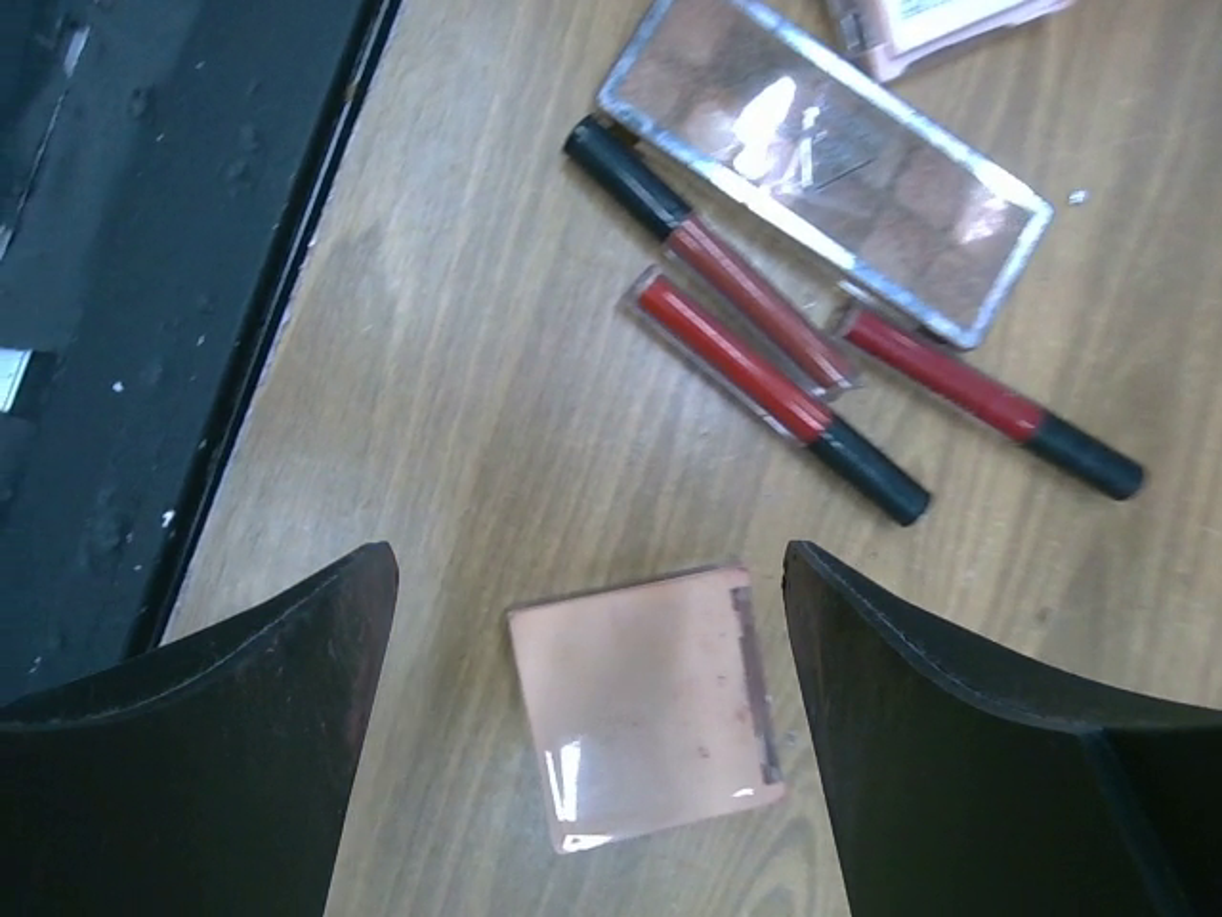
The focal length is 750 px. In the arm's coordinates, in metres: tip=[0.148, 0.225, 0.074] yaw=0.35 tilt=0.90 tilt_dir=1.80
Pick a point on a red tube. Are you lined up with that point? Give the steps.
Red tube: pixel (948, 377)
Where the gripper would land if lowered straight down: (561, 538)
Offset right in the image ≈ 0.111 m
Offset up in the image ≈ 0.044 m
Image right, in the arm's axes = (cos(yaw), sin(yaw)) = (cos(0.35), sin(0.35)) = (0.939, 0.343)
Image up, in the arm's axes = (-sin(yaw), cos(yaw)) = (-0.343, 0.939)
Move = offset right · image right + offset up · image up = 0.111 · (0.939, 0.343) + 0.044 · (-0.343, 0.939) = (0.089, 0.079) m
New position = tip + move = (0.148, 0.225) + (0.089, 0.079) = (0.237, 0.304) m
Distance to move = √(0.089² + 0.079²) = 0.119 m
Lined up (within 0.02 m)? 0.119 ≥ 0.02, so no
